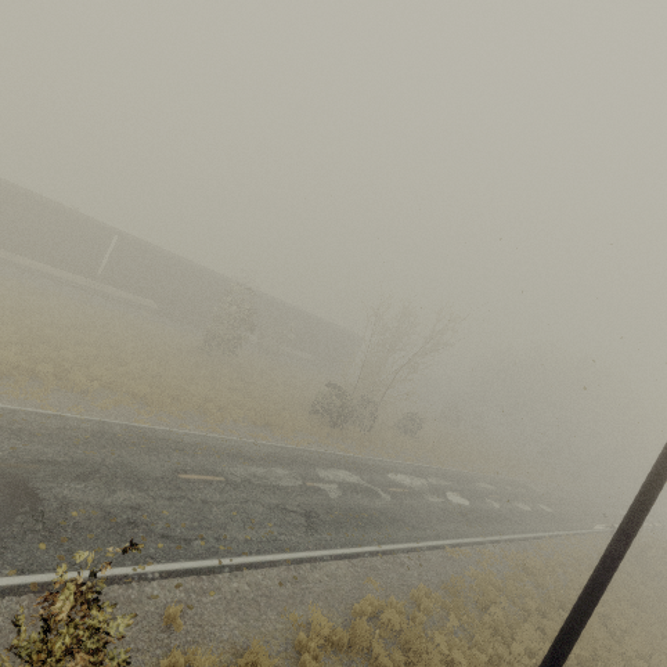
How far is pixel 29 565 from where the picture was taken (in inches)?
340

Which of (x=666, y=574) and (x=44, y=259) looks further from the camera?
(x=44, y=259)

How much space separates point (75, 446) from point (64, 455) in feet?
2.37

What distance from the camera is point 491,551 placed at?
1900 cm

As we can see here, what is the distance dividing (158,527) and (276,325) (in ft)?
98.5

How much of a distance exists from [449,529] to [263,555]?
1024cm

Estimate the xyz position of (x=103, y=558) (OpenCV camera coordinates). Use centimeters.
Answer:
(-459, 455, 949)

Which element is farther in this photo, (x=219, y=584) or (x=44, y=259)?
(x=44, y=259)

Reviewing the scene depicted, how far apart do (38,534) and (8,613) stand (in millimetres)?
1797

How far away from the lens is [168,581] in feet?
32.0

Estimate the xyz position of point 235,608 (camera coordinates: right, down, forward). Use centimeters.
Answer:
(-204, 591, 983)

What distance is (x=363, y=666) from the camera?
376 inches

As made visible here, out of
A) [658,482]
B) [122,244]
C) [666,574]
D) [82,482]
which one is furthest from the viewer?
[122,244]

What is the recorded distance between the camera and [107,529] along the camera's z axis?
33.8ft

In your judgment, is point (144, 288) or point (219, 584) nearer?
point (219, 584)

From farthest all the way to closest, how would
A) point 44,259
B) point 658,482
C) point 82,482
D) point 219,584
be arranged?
point 44,259 > point 82,482 > point 219,584 > point 658,482

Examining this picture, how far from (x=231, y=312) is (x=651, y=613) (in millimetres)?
27450

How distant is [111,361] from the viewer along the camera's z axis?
2228 cm

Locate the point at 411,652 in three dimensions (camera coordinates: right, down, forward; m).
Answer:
(1.89, 7.53, 10.40)

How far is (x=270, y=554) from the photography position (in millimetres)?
11954

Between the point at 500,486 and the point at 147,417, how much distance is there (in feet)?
81.0

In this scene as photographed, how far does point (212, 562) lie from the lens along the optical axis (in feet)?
35.2
